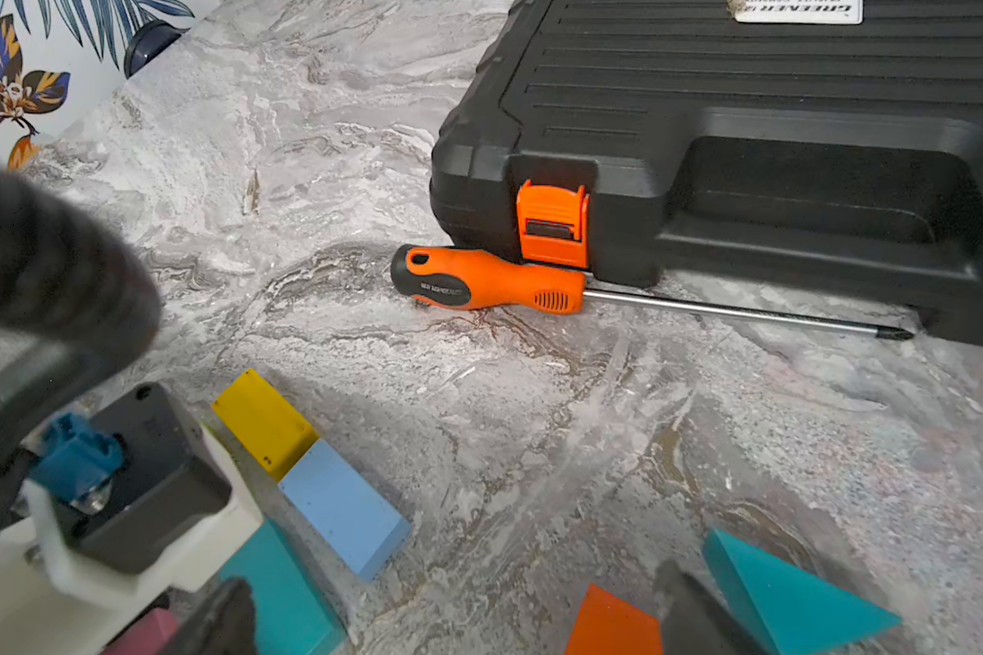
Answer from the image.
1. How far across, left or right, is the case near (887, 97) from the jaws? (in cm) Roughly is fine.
19 centimeters right.
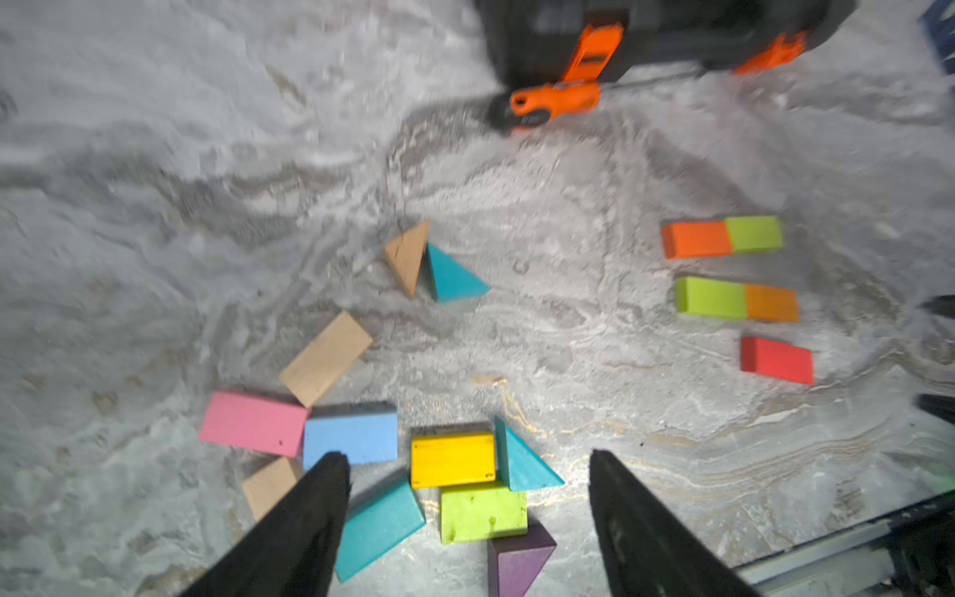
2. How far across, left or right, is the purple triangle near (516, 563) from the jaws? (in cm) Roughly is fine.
3 centimeters right.
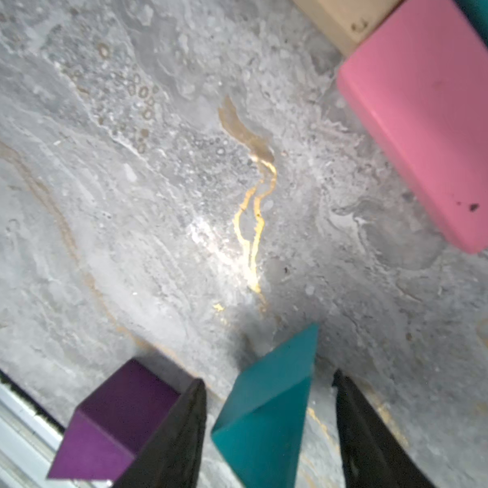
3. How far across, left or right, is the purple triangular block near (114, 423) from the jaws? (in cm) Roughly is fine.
6 centimeters left.
